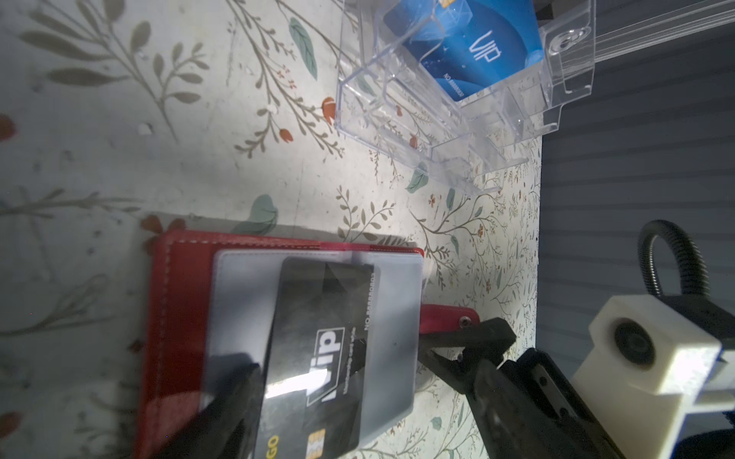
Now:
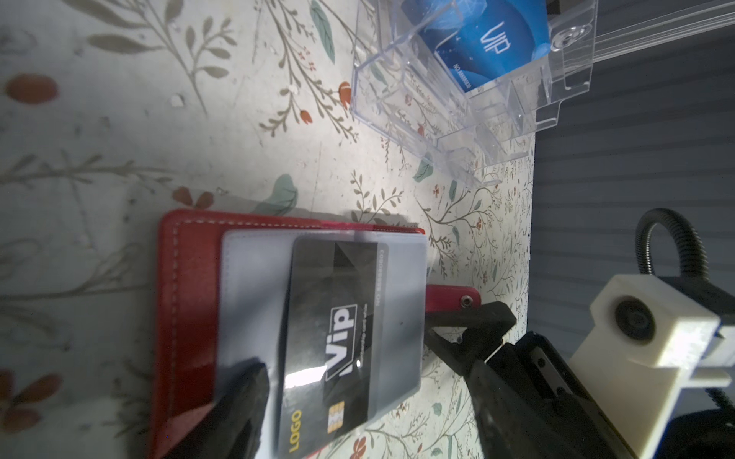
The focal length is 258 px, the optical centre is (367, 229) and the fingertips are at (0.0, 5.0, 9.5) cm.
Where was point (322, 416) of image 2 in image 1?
[301, 444]
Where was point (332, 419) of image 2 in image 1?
[311, 448]
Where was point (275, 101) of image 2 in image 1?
[251, 122]
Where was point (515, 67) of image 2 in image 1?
[509, 74]
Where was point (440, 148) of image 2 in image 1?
[434, 158]
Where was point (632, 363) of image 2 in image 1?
[634, 388]
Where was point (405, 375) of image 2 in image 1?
[398, 396]
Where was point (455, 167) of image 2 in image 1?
[453, 175]
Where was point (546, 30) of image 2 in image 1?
[537, 37]
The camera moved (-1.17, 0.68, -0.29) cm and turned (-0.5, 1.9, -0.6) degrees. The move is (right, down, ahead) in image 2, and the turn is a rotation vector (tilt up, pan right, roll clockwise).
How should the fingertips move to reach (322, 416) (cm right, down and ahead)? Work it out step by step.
In image 1: (301, 444)
Lens distortion: small
Without the rotation = (301, 444) rotated by (0.5, -1.9, 0.6) degrees = (290, 441)
Parallax in x = 290 - 322 = -32 px
Pixels from centre = 290 - 367 = -77 px
Depth = (focal length × move right - pixels from centre × move ahead) / parallax = (258 × (-1.17) - (-77) × (-0.29)) / (-32) = (-301.86 - 22.33) / (-32) = -324.19 / (-32) = 10.1 cm
Right of the camera ≈ -1.7 cm
Down from the camera ≈ 6.9 cm
From the fingertips = (right, down, depth) - fingertips = (-1.7, 6.9, 10.1) - (0.0, 5.0, 9.5) = (-1.7, 1.9, 0.6) cm
Would the fingertips close on that exact spot? no
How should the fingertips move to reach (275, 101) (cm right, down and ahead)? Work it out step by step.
In image 1: (251, 122)
Lens distortion: small
Without the rotation = (251, 122) rotated by (0.5, -1.9, 0.6) degrees = (241, 116)
Parallax in x = 241 - 275 = -34 px
Pixels from centre = 241 - 367 = -126 px
Depth = (focal length × move right - pixels from centre × move ahead) / parallax = (258 × (-1.17) - (-126) × (-0.29)) / (-34) = (-301.86 - 36.54) / (-34) = -338.4 / (-34) = 10.0 cm
Right of the camera ≈ -3.6 cm
Down from the camera ≈ -4.6 cm
From the fingertips = (right, down, depth) - fingertips = (-3.6, -4.6, 10.0) - (0.0, 5.0, 9.5) = (-3.6, -9.6, 0.5) cm
Would the fingertips close on that exact spot? no
